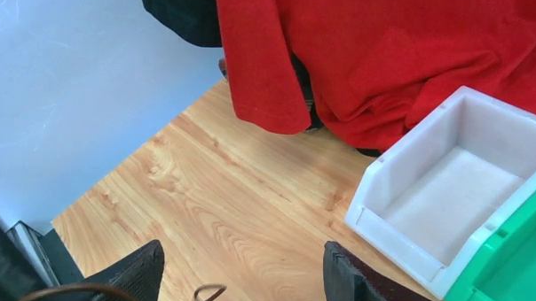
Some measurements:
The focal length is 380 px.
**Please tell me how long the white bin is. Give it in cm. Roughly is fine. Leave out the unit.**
19

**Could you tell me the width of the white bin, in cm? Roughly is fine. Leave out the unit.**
12

